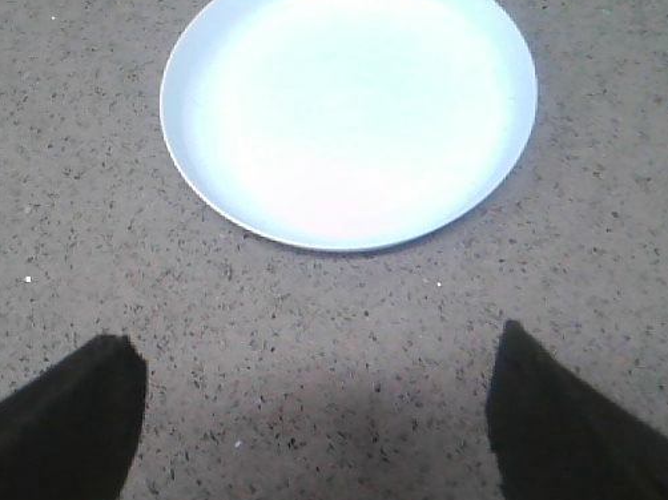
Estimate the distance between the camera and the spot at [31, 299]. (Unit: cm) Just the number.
30.0
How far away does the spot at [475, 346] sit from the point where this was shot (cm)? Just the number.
27.9
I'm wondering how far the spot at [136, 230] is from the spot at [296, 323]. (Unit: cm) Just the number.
9.3
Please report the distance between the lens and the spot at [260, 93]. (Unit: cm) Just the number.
34.8
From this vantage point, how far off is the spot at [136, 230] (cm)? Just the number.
31.5
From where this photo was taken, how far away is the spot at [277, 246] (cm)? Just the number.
30.7
